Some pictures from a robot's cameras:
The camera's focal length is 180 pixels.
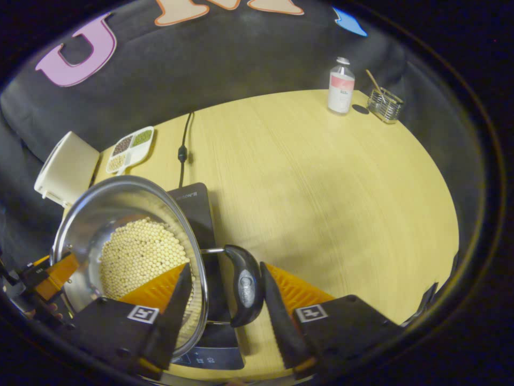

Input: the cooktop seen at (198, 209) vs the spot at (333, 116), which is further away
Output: My answer is the spot at (333, 116).
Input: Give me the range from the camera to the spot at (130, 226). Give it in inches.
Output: Roughly 7.4 in.
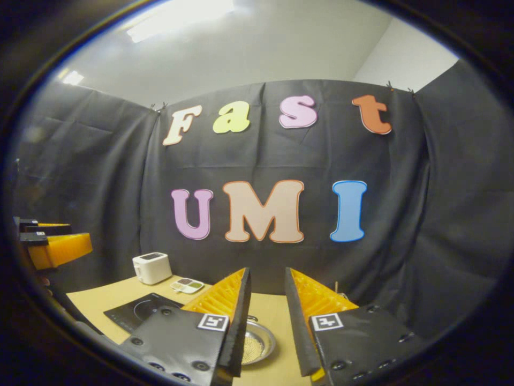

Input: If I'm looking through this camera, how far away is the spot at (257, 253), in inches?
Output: I'd say 29.8 in.
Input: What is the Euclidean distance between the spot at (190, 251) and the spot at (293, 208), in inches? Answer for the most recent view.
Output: Looks like 23.7 in.
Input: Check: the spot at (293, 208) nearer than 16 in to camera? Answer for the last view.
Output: no
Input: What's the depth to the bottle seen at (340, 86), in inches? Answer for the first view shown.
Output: 11.4 in, roughly.
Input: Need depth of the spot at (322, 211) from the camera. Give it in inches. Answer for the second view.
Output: I'd say 27.2 in.
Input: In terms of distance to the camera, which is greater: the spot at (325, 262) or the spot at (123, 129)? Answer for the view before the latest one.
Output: The spot at (123, 129) is further away.
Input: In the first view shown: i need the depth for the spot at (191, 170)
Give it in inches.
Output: Approximately 12.8 in.
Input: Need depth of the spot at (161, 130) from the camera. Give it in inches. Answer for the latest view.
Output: 35.0 in or so.
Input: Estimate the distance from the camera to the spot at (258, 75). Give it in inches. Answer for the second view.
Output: The spot at (258, 75) sits about 53.1 in away.
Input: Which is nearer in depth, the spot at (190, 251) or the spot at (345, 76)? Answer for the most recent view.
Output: Closer: the spot at (190, 251)
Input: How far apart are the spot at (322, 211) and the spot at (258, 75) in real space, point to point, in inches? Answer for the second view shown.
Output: 63.0 in or so.
